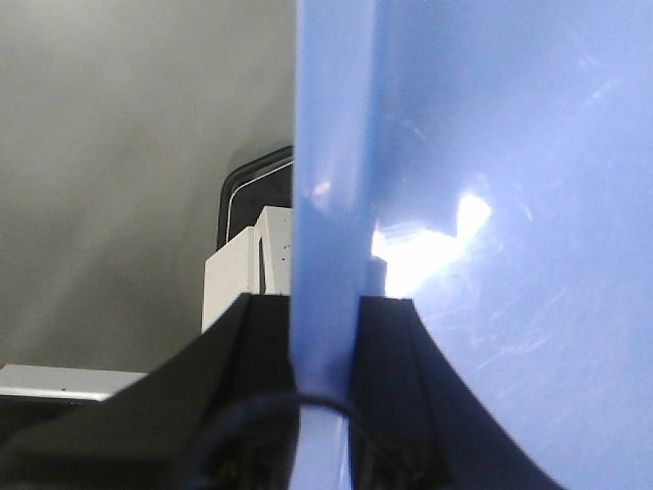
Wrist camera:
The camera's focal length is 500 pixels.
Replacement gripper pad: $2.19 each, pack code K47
Distance to pixel 536,181 exceeds distance to pixel 312,253 by how much? No need to be exact. Spell it out.
Six centimetres.
Could you estimate how far the floor at pixel 122,152 is from the camera? No need to be exact. Spell it out.
Ninety-eight centimetres.
How far off is pixel 400,209 from the floor at pixel 122,152? No need to be exact. Spell it out.
Ninety-three centimetres.
What's the z-distance of pixel 521,202 from the camera? No need to be exact. Spell it out.
Sixteen centimetres.
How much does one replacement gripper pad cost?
$2.19 each
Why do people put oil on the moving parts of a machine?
Oil reduces friction, so the parts move smoothly and wear out more slowly.
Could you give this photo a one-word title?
Reflection
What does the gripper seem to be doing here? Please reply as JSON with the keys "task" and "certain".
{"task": "holding or reaching for the edge of a shiny blue sheet or panel", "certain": false}
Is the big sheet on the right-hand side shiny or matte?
Shiny, with bright glare
